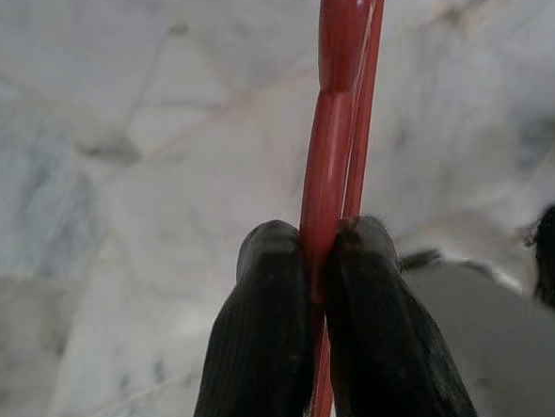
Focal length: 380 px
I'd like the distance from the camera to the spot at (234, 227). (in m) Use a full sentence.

The spot at (234, 227) has a depth from the camera of 0.665 m.

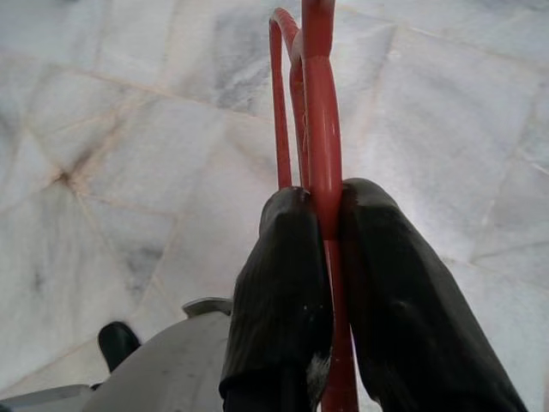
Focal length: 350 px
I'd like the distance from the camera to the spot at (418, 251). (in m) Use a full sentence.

The spot at (418, 251) has a depth from the camera of 0.064 m.

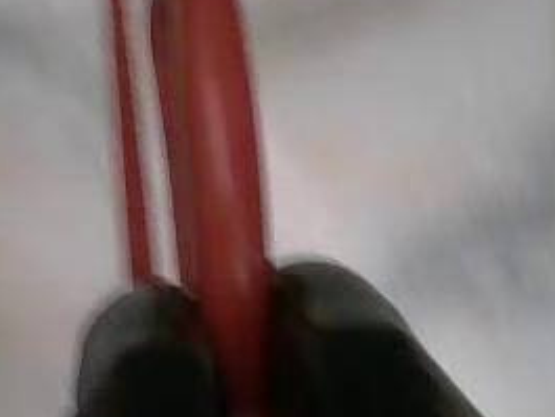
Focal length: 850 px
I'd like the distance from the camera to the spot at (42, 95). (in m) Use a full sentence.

The spot at (42, 95) has a depth from the camera of 0.615 m.

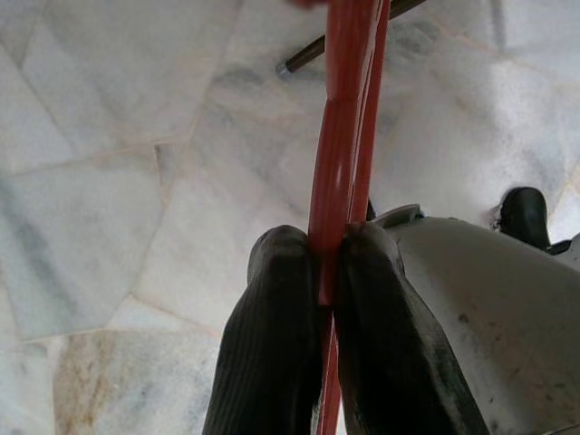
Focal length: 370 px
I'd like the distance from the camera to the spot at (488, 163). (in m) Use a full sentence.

The spot at (488, 163) has a depth from the camera of 0.609 m.

